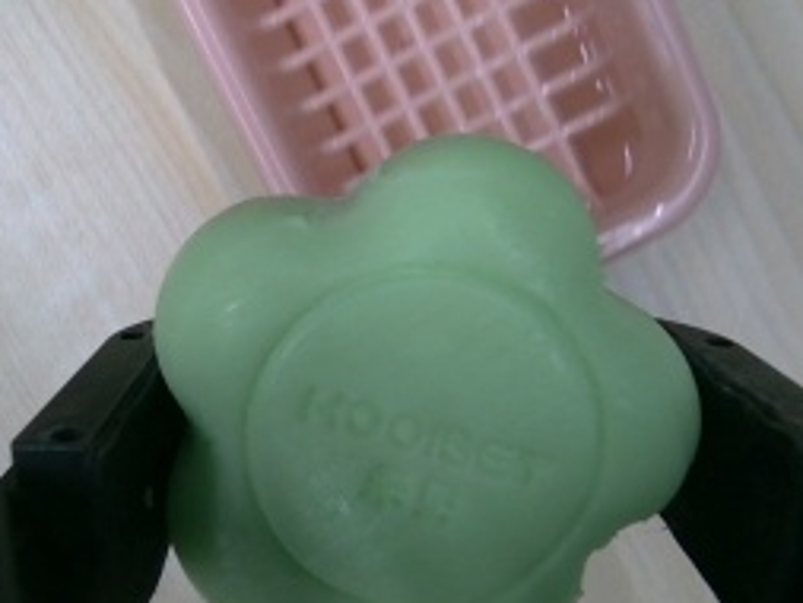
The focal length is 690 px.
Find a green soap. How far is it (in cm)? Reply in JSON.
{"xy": [436, 398], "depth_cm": 6.8}
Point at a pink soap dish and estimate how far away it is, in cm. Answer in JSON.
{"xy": [388, 36], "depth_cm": 15.0}
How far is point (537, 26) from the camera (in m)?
0.149
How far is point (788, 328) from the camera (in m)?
0.166
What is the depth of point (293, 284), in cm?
7.0
